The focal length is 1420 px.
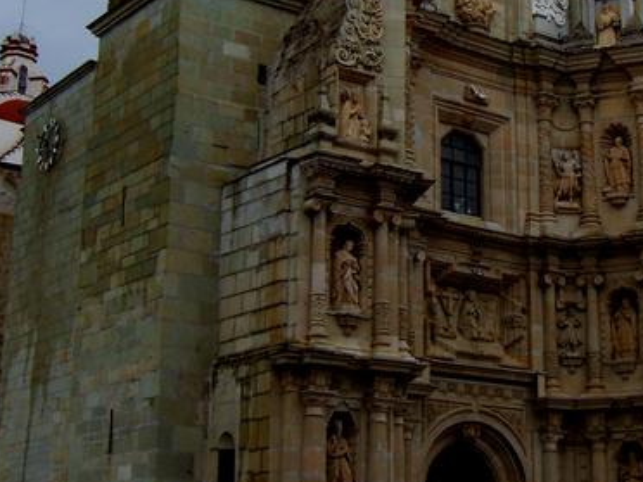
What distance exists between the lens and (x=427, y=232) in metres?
24.1

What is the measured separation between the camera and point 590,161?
1026 inches

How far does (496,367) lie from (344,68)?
5.92m

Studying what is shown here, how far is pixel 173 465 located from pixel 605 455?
25.1ft

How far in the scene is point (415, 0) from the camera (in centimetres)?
2389

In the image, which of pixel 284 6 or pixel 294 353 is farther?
pixel 284 6

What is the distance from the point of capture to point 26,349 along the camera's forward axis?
91.5 ft

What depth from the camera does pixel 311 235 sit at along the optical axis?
70.7 ft

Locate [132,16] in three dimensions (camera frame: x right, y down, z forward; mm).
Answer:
(-3416, -4061, 25766)

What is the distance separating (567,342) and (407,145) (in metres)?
4.85

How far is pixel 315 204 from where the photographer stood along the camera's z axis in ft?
70.3

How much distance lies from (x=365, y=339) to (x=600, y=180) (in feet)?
22.0

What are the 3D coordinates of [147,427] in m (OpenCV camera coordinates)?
(-2.69, 2.89, 22.63)

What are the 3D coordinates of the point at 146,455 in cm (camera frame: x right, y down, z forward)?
(-269, 329, 2249)

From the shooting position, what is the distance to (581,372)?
2537cm

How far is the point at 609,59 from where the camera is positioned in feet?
85.6

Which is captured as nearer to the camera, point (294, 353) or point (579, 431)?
point (294, 353)

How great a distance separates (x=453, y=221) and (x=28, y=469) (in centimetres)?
915

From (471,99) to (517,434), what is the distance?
5.98 meters

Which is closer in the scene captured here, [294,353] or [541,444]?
[294,353]

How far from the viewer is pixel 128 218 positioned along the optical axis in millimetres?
24583
